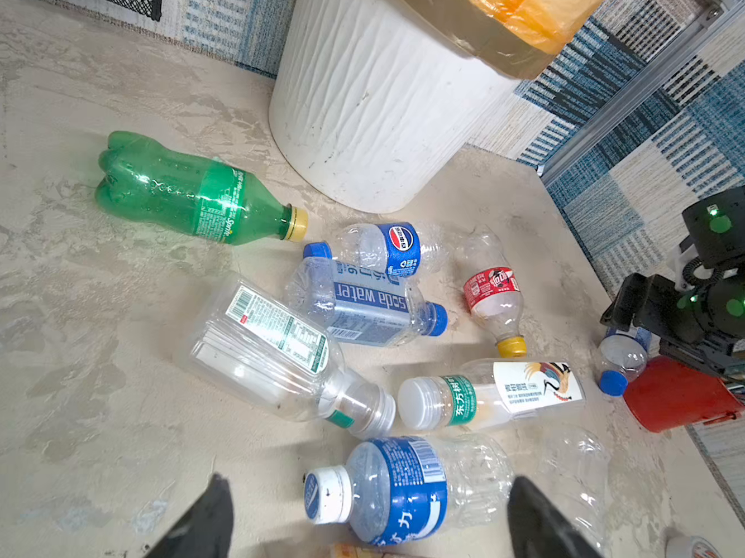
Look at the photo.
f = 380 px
Query: If you read the image row by row starting at the bottom edge, which of the white-green label at pixel (262,317) or the green bottle at pixel (184,191) comes up first?
Result: The white-green label.
Query: Were the photo printed and hung upside down on a wall, which of the white-green label at pixel (262,317) or the green bottle at pixel (184,191) would be seen nearer the ceiling?
Result: The white-green label.
